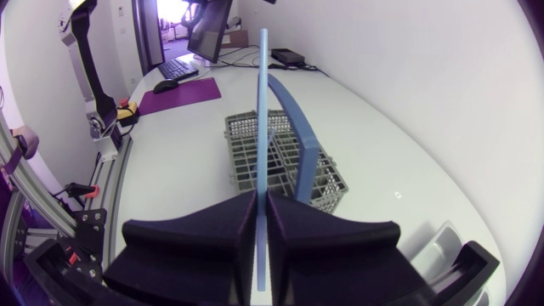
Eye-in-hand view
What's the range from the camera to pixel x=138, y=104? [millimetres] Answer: About 687 mm.
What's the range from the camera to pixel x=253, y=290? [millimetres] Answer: About 230 mm.
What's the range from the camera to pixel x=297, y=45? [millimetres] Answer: About 1140 mm.
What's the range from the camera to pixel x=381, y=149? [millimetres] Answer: About 488 mm.
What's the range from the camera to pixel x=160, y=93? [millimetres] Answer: About 758 mm.
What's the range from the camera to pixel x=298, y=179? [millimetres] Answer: About 195 mm.
